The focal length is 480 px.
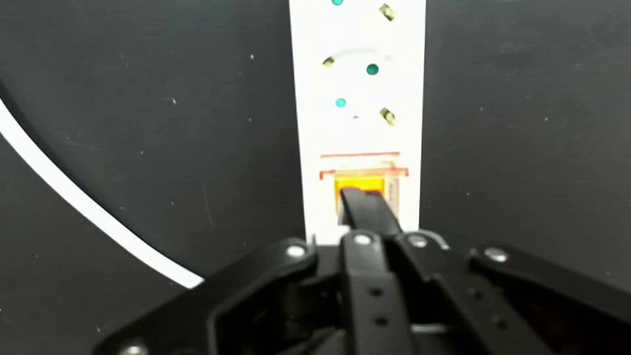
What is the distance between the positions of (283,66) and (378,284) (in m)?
0.146

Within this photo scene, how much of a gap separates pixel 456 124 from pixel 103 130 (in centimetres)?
17.6

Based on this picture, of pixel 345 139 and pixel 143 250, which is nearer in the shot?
pixel 345 139

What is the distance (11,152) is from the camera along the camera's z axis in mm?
249

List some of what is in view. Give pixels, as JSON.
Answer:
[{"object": "switch", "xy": [372, 182]}]

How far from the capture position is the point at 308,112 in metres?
0.197

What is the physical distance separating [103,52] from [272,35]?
0.273 feet

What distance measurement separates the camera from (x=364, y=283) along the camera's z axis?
103mm

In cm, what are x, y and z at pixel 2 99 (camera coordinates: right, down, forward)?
(-16.1, -4.0, 23.6)

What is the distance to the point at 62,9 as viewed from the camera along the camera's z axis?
0.218 metres

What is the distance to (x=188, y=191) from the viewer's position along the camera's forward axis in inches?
9.99

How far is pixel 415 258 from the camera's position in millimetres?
122

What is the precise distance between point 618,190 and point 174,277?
0.758 feet

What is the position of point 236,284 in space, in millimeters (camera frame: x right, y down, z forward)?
(-18, 24, 106)

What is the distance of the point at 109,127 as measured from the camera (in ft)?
0.791

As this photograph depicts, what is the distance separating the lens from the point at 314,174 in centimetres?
20.3

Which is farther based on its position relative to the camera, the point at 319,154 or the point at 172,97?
the point at 172,97
